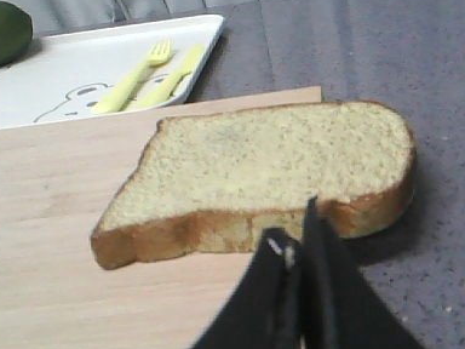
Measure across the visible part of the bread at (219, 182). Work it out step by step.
Actual size ≈ 14.1 cm
Edge pixels: (114, 196), (415, 159)
Size in pixels = sqrt((415 - 114)^2 + (196 - 159)^2) = 303 px
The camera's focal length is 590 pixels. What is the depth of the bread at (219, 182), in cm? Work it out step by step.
Depth = focal length * actual size / size in pixels = 590 * 14.1 / 303 = 27.5 cm
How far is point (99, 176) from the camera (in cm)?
34.4
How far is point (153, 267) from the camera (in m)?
0.257
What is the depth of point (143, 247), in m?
0.258
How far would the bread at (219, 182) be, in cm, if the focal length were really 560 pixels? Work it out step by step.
Depth = focal length * actual size / size in pixels = 560 * 14.1 / 303 = 26.1 cm
